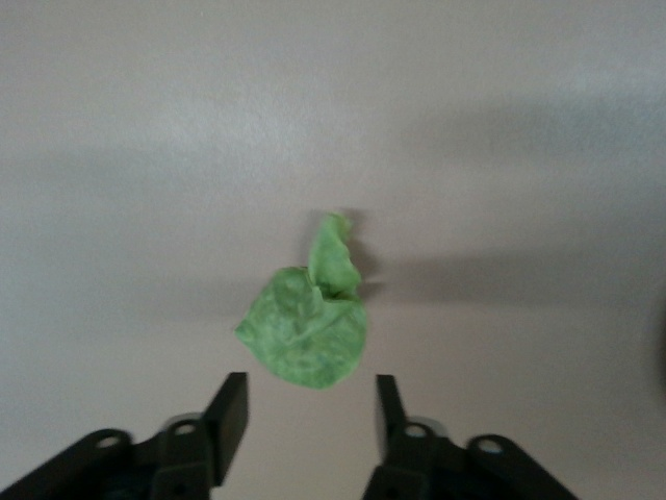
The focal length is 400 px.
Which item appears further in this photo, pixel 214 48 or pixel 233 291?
pixel 233 291

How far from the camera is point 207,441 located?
111mm

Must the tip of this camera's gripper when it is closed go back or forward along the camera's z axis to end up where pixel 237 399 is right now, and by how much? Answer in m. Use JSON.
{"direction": "back", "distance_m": 0.021}

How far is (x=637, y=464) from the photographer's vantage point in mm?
290

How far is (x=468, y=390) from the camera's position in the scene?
294 millimetres

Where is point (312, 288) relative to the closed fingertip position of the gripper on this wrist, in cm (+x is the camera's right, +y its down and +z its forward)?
(-0.6, -3.9, 11.4)

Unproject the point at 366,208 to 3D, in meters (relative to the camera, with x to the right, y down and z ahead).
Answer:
(0.020, -0.030, 0.268)

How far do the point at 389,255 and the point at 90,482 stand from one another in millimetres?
210

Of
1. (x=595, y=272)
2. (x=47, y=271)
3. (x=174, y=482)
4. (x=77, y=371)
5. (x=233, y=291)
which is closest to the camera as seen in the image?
(x=174, y=482)

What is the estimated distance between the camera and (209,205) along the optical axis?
28.4 centimetres

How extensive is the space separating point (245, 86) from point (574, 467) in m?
0.358

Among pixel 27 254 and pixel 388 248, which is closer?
pixel 388 248

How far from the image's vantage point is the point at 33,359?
1.145 feet

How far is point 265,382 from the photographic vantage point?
0.319 metres

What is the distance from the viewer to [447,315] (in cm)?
28.0

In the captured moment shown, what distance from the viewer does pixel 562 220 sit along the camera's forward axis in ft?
0.824

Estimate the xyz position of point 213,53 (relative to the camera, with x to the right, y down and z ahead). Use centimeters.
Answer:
(-7.8, -12.8, 25.4)

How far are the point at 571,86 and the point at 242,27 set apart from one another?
199 mm

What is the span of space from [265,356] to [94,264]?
0.152 metres

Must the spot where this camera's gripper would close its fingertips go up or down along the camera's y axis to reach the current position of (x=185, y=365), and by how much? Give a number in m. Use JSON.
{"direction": "down", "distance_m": 0.027}

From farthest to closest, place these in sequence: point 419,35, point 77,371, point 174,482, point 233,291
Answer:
point 77,371, point 233,291, point 419,35, point 174,482

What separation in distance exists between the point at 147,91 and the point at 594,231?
304mm

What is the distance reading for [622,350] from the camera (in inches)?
10.57

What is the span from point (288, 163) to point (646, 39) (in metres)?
0.214

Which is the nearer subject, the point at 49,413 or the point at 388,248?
the point at 388,248

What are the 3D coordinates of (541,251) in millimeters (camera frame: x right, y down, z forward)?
(132, -2, 258)

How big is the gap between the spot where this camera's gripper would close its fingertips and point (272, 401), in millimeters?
173
